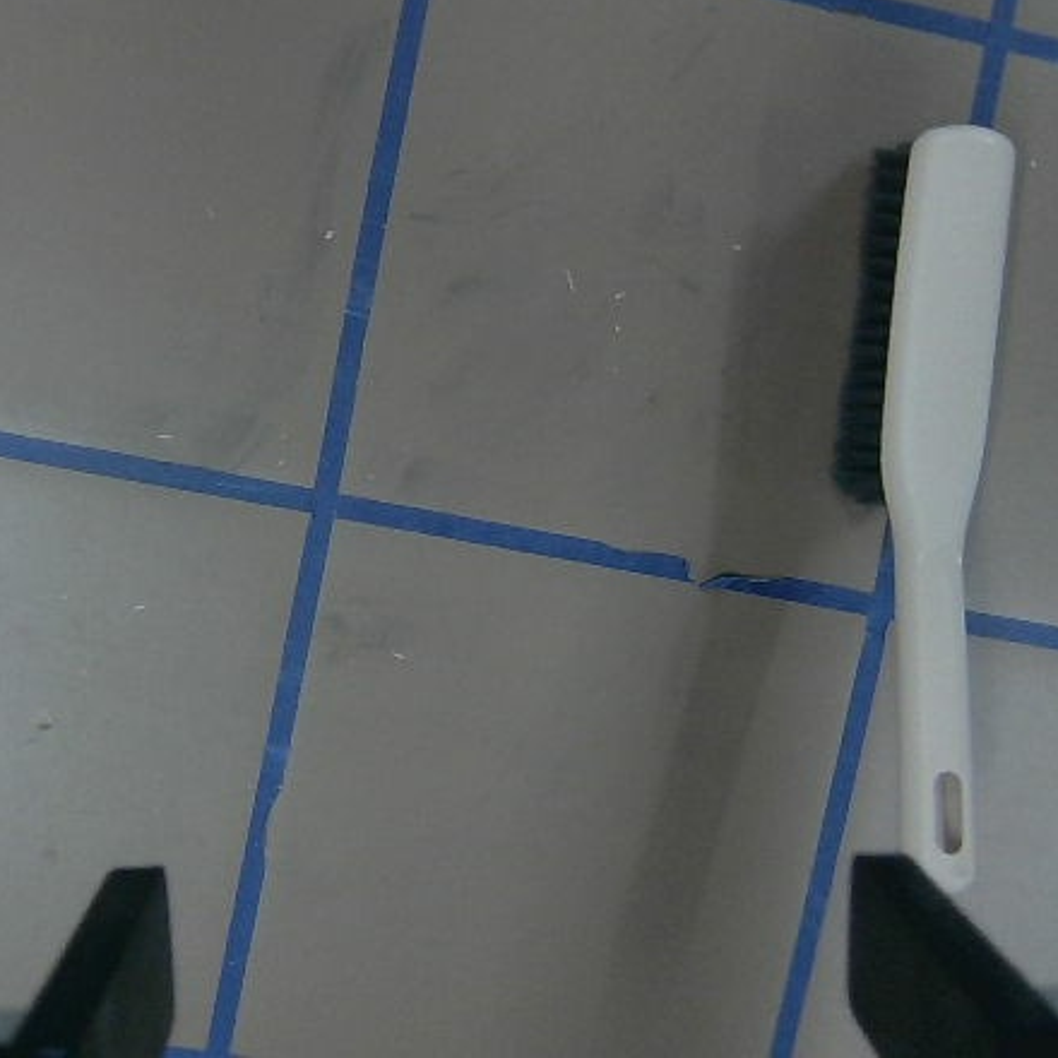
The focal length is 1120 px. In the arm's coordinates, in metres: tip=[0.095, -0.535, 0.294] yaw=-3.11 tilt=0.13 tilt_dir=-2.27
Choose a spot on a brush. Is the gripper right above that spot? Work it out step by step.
Brush: at (938, 203)
Where the gripper would land: (395, 621)
Error right in the picture ≈ 0.198 m
Error up in the picture ≈ 0.153 m
Picture right, in the arm's axes = (cos(yaw), sin(yaw)) = (cos(-3.11), sin(-3.11)) = (-1.000, -0.032)
Picture up, in the arm's axes = (-sin(yaw), cos(yaw)) = (0.032, -1.000)
Move = error right × picture right + error up × picture up = 0.198 × (-1.000, -0.032) + 0.153 × (0.032, -1.000) = (-0.193, -0.159) m
Goal = tip + move = (0.095, -0.535) + (-0.193, -0.159) = (-0.098, -0.694) m
Length of the move = √((-0.193)² + (-0.159)²) = 0.250 m
Lined up (within 0.02 m)? 0.250 ≥ 0.02, so no
